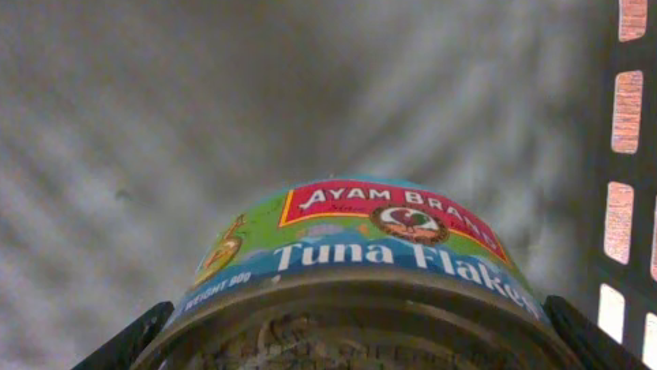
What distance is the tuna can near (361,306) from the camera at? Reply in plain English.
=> The tuna can near (361,306) sits 6.1cm from the camera.
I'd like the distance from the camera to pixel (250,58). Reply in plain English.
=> From the lens, pixel (250,58) is about 17.0cm away.
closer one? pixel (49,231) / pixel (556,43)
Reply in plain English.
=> Of pixel (49,231) and pixel (556,43), the one in front from the camera's view is pixel (556,43).
